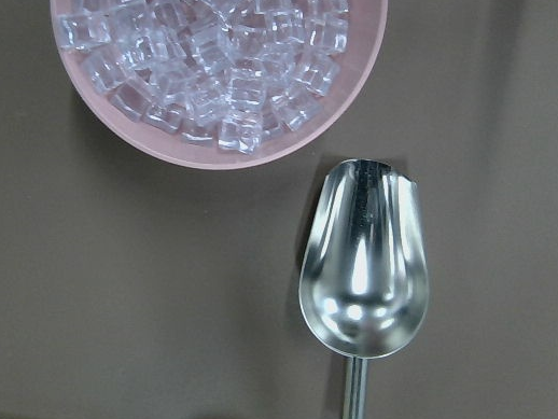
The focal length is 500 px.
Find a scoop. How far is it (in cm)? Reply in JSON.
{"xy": [363, 290], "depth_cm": 37.9}
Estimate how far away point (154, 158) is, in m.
0.401
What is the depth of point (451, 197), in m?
0.405
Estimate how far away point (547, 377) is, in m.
0.426
